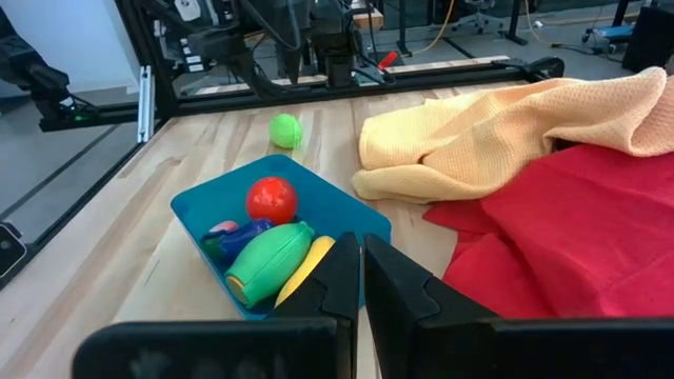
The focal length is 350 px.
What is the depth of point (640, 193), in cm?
21.9
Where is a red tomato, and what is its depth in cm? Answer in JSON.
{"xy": [272, 196], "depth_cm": 33.1}
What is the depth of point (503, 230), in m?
0.271
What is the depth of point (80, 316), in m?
0.302
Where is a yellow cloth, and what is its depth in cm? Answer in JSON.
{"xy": [445, 148], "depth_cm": 36.2}
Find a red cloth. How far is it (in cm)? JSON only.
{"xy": [565, 247], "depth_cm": 22.0}
